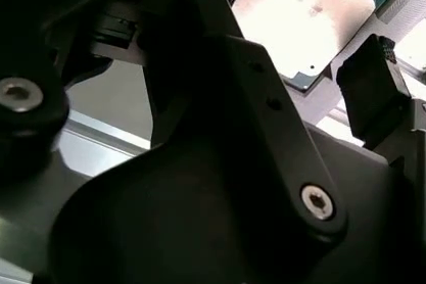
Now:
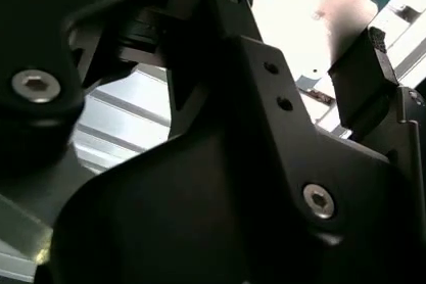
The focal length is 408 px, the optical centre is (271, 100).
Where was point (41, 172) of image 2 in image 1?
on the gripper
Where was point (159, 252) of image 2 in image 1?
on the gripper
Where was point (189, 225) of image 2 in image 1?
on the gripper
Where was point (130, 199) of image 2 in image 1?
on the gripper
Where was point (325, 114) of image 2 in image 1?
hidden
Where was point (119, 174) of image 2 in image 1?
on the gripper
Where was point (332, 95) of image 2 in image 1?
hidden
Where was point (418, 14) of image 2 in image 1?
out of view
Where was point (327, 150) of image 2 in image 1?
on the gripper
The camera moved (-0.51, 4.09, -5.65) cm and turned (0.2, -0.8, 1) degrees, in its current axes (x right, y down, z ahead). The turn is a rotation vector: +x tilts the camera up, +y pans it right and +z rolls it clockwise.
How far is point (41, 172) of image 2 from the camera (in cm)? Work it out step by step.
In image 1: it moves with the camera, so can't triangulate
Depth ≈ 6.5 cm
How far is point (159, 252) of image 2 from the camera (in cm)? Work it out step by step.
In image 1: it moves with the camera, so can't triangulate
Depth ≈ 5.8 cm
